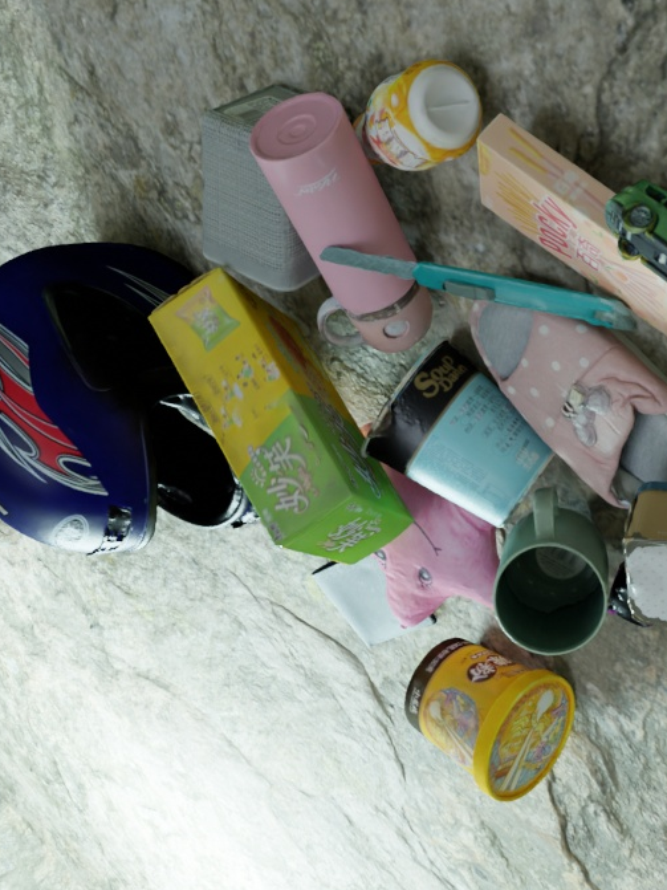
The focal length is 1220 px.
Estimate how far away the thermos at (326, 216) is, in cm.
84.2
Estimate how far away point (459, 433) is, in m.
0.850
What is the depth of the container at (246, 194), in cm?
88.2
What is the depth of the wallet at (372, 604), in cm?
117.4
